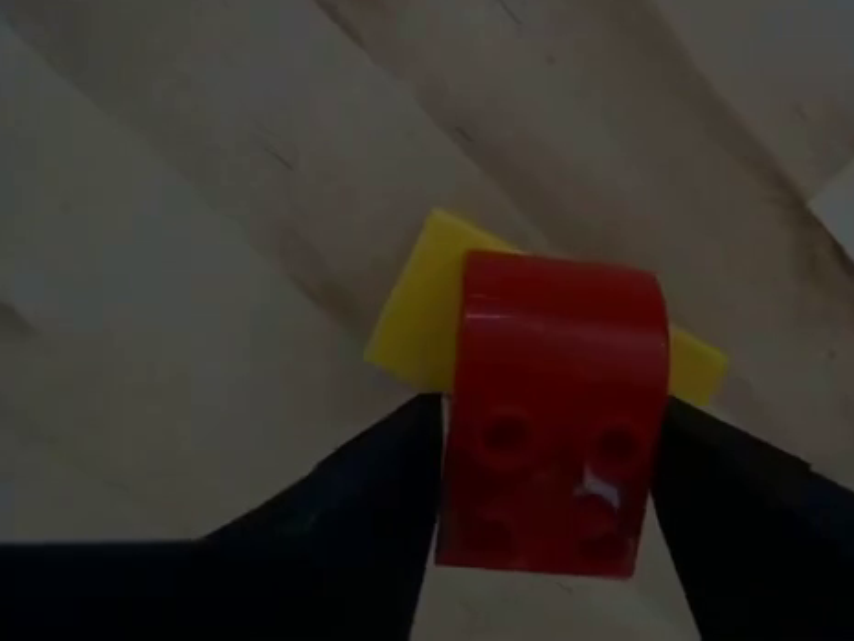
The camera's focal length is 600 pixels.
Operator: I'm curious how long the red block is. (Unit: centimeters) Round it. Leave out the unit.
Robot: 5
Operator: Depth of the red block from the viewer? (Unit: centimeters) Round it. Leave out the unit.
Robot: 9
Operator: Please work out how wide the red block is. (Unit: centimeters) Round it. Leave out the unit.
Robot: 3
